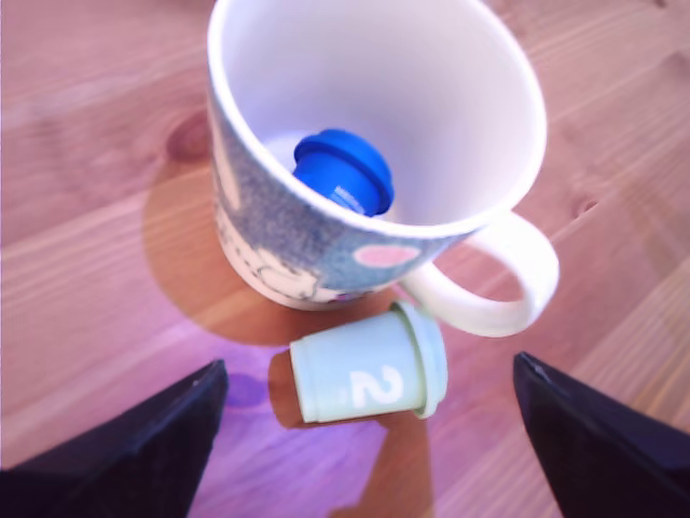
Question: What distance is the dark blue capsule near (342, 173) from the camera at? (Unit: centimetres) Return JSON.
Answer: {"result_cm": 14.7}

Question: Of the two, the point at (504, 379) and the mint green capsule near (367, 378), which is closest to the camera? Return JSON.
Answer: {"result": "mint green capsule near (367, 378)"}

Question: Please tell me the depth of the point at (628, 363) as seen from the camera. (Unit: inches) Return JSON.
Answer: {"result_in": 8.0}

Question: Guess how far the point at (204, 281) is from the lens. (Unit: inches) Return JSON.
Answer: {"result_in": 6.4}

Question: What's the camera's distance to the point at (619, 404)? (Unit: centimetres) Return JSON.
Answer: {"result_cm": 9.7}

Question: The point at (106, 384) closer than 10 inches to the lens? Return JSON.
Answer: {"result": true}

